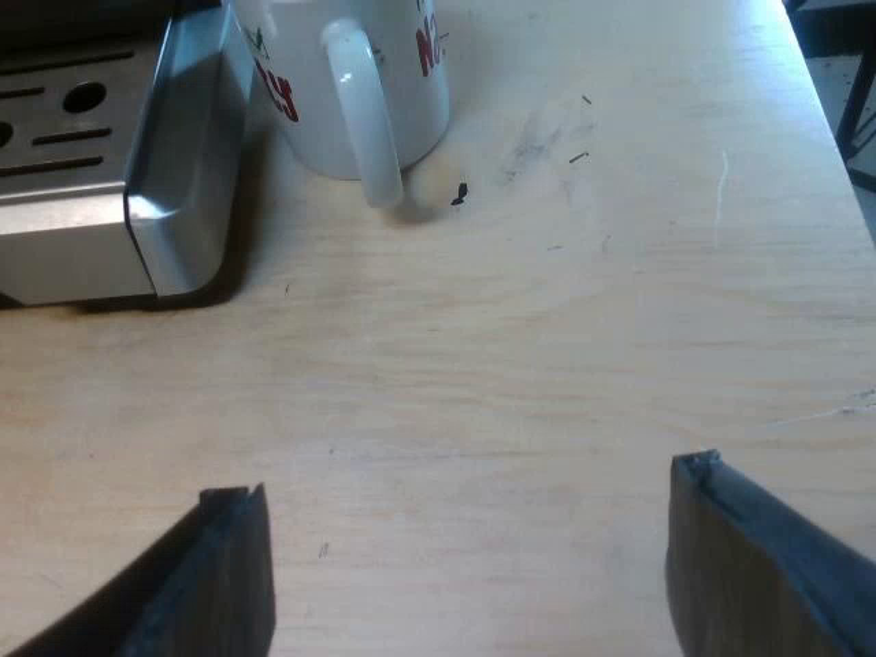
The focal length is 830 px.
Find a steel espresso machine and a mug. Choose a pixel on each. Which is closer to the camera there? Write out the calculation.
Steel espresso machine: at (126, 92), depth ≈ 35.1 cm
Mug: at (351, 69), depth ≈ 30.5 cm
Depths: 30.5 < 35.1
Answer: mug
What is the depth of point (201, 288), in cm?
36.2
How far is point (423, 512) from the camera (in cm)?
29.3
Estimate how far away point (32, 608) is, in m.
0.292
